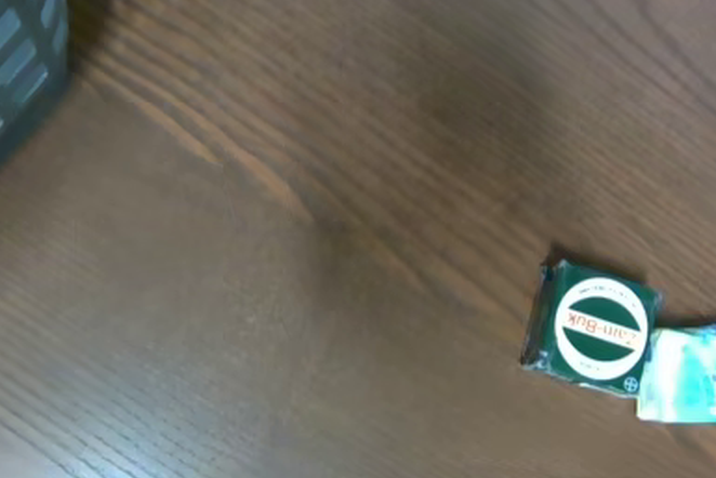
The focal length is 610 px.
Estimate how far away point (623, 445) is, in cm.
35.5
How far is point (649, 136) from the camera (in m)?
0.38
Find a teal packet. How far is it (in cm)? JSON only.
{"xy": [707, 384], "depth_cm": 33.2}
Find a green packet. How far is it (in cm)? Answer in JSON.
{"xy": [592, 318], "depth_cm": 33.0}
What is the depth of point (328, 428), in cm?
33.0
